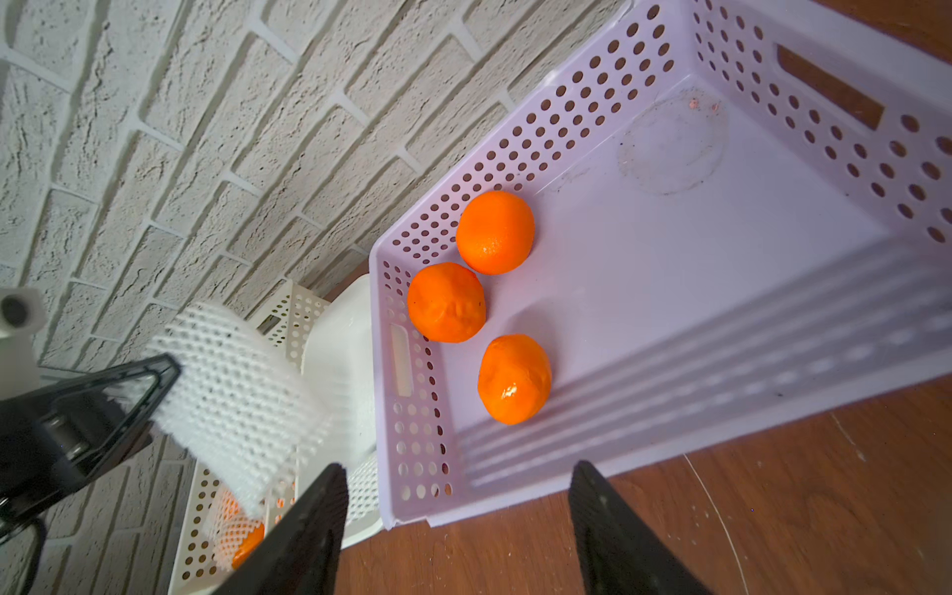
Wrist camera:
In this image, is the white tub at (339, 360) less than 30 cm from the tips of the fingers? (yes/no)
no
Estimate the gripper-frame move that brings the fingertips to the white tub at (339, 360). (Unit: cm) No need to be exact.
left by 16 cm, down by 18 cm and forward by 29 cm
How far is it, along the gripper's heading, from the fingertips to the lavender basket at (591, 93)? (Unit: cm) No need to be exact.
25 cm
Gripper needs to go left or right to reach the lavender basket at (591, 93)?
right
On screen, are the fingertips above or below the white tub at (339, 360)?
below
